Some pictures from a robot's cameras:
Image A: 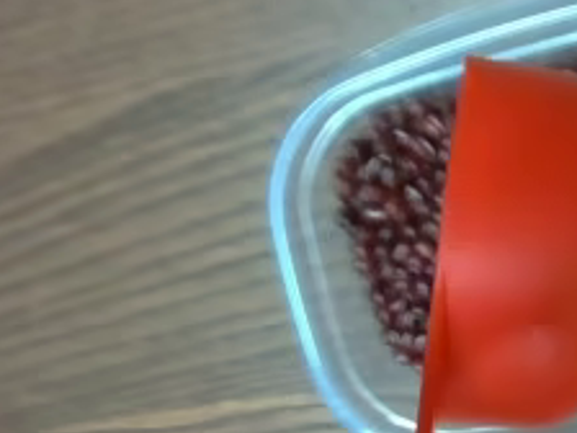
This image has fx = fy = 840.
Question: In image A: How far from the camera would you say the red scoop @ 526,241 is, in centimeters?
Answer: 11.3cm

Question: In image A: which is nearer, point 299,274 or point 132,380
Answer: point 299,274

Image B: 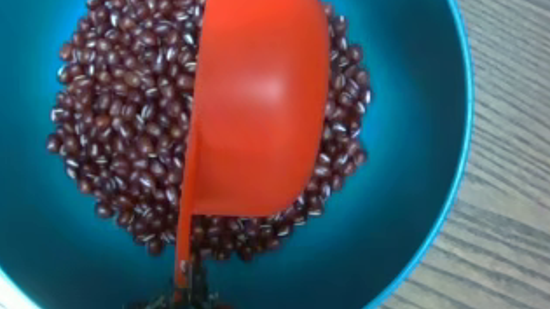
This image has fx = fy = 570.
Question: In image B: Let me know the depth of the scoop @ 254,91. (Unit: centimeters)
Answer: 11.8cm

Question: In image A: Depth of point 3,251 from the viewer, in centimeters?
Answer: 35.4cm

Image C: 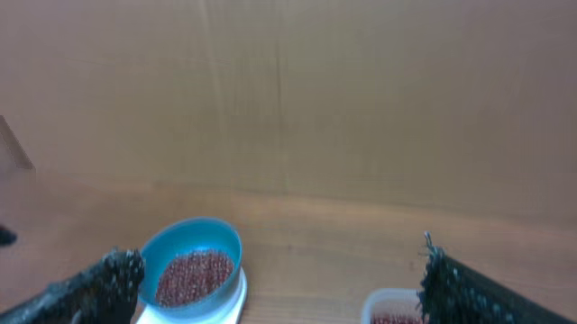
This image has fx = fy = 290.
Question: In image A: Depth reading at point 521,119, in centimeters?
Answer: 12.0cm

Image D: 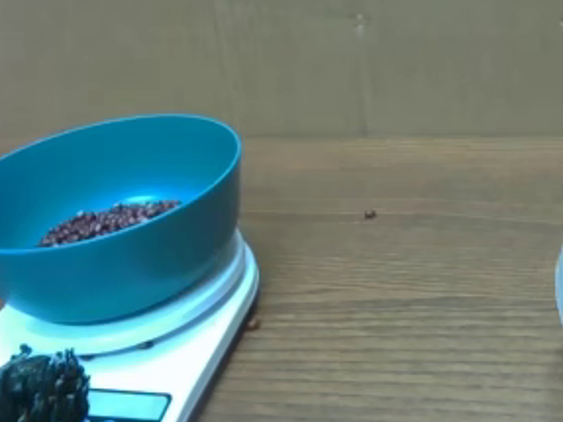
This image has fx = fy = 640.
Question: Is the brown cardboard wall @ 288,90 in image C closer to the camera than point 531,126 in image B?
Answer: no

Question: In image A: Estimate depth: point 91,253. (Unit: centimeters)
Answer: 34.0cm

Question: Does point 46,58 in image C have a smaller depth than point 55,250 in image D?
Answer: no

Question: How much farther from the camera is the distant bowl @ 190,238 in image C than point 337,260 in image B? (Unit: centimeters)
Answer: 31.4cm

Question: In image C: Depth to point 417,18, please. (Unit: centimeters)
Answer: 46.6cm

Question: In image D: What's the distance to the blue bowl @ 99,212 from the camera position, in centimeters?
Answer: 46.6cm

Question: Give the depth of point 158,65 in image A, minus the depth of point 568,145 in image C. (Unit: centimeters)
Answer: -19.3cm

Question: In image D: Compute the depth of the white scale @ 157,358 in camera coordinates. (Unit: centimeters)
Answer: 36.6cm

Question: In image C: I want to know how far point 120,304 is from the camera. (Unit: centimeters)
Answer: 8.5cm

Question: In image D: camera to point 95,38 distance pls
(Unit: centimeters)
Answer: 70.6cm

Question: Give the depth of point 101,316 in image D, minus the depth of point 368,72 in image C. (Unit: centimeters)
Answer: -16.4cm

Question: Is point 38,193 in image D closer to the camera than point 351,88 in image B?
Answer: no

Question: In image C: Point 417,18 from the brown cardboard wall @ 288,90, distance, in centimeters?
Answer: 25.0cm

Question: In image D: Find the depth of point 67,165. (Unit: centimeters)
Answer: 46.4cm

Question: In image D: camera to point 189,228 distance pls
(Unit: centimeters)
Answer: 35.1cm

